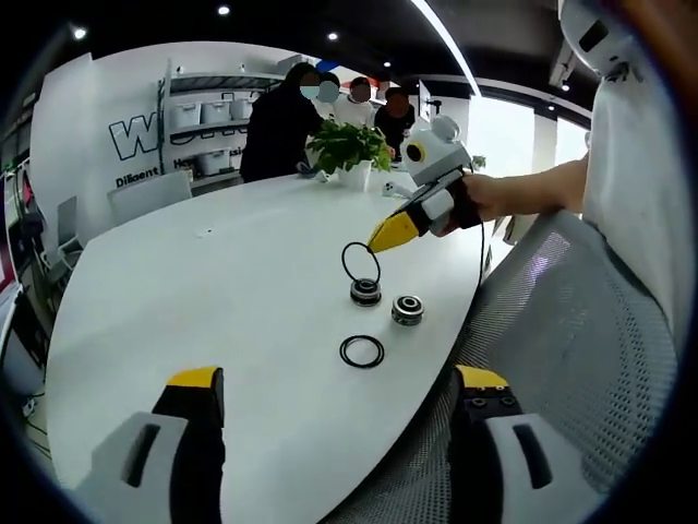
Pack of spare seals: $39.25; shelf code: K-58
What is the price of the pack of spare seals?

The pack of spare seals costs $39.25.

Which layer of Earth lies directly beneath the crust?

The mantle

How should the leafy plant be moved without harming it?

Lift it by its pot

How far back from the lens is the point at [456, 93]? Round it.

Estimated at 3.93 meters.

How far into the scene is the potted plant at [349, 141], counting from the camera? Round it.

I'd estimate 0.82 meters.

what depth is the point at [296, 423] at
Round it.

Looks like 0.16 meters.

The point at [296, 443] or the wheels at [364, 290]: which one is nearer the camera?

The point at [296, 443] is nearer.

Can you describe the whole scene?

A large white table with a curved edge fills much of the room, with black rings and two round metal parts near its right side. Someone on the right holds a white and black gripper with yellow tips, while a few people gather near a leafy plant at the far end. Behind them are shelves with bins and a white wall with lettering.

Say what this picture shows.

A person uses a hand-held gripper with yellow tips to hold a thin black ring over a round metal part on a white table.

